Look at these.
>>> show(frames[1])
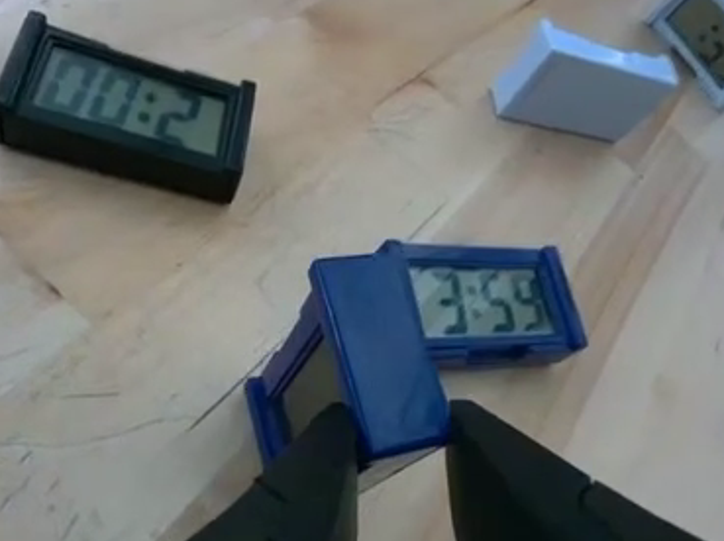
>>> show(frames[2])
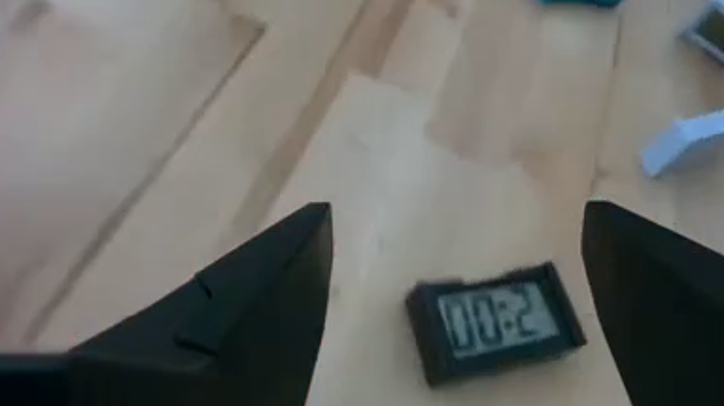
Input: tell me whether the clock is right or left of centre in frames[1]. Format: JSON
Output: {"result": "left"}
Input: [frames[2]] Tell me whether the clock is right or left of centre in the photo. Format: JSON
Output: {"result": "right"}
